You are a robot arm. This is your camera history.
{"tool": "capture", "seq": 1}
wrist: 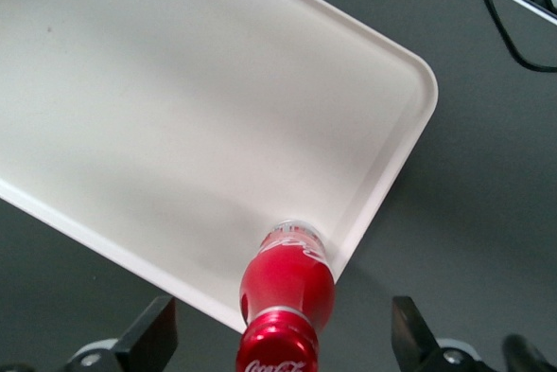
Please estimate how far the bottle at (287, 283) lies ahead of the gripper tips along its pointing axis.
Something like 0.017 m.
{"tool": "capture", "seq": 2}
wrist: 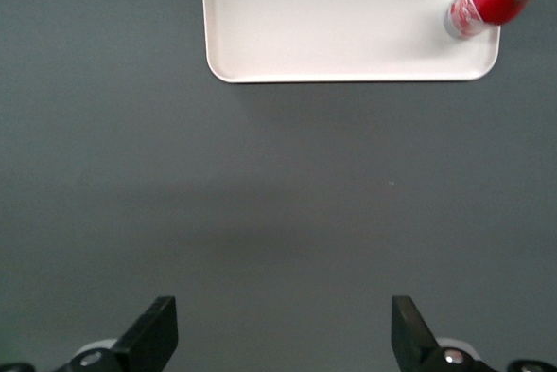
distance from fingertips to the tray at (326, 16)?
It's 0.416 m.
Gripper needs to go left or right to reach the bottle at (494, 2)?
Hmm, right.
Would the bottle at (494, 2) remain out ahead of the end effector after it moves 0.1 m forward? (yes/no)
Yes
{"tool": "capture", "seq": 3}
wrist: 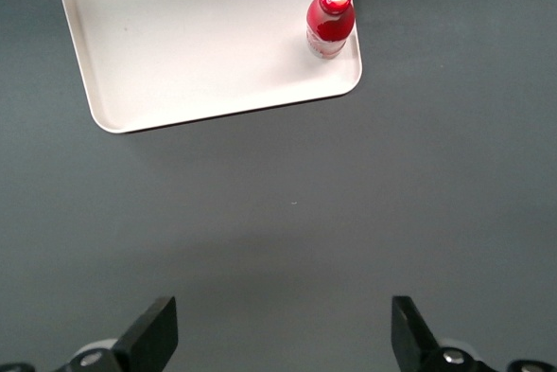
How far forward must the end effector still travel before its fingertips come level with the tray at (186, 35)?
Estimated 0.366 m.
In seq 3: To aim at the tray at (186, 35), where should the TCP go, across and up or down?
0.151 m left and 0.201 m up, roughly.
